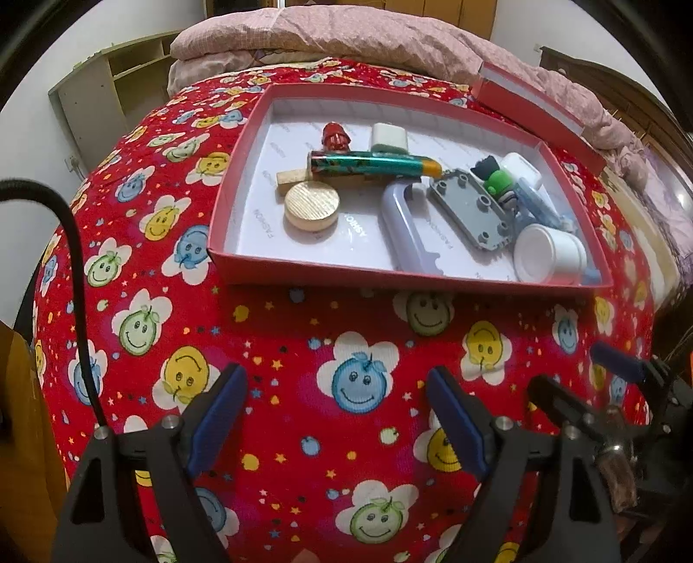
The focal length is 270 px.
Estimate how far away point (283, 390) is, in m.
0.12
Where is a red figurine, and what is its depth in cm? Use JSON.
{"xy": [335, 139], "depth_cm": 15.7}
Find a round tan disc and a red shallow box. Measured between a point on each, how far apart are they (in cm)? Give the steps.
Round tan disc: at (311, 204), depth ≈ 13.7 cm
Red shallow box: at (254, 245), depth ≈ 13.9 cm
Gap in the image plane ≈ 3.8 cm
Depth gap = 13.9 − 13.7 = 0.2 cm
Straight-line distance = √(gap in the image plane² + depth gap²) = √(3.8² + 0.2²) = 3.8 cm
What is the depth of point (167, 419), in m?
0.07
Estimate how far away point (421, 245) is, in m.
0.13
